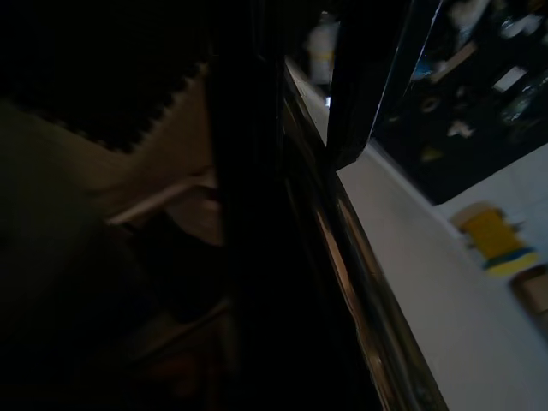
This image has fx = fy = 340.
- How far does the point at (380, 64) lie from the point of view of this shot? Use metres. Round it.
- The point at (380, 64) sits about 0.07 m away.
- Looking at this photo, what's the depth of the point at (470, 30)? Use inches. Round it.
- Depth: 31 in.
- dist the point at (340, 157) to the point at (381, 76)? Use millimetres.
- I'd say 30 mm.
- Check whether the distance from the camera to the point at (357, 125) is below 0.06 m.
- No
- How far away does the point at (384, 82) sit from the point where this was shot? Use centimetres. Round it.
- Looks like 7 cm.
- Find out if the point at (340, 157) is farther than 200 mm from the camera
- No
